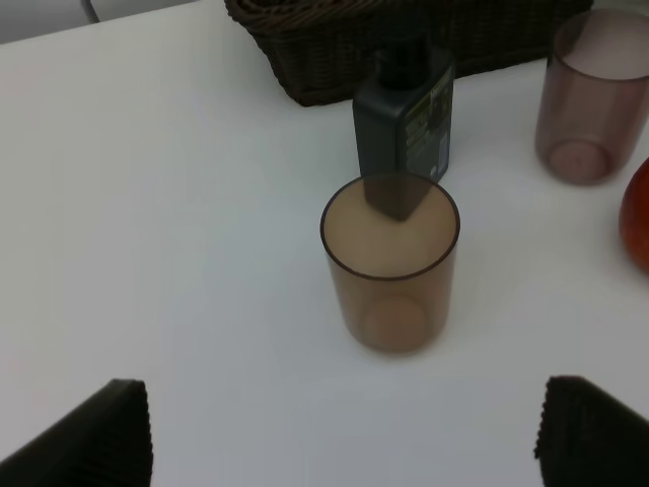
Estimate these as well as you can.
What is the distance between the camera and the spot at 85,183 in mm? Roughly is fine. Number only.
504
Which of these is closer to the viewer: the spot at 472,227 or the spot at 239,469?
spot at 239,469
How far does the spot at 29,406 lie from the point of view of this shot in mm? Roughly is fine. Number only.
393
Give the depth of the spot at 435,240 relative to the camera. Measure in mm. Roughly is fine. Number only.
350
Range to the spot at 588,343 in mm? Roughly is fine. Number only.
365
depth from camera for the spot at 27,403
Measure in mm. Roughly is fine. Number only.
394
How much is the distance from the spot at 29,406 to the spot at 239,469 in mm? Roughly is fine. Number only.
146
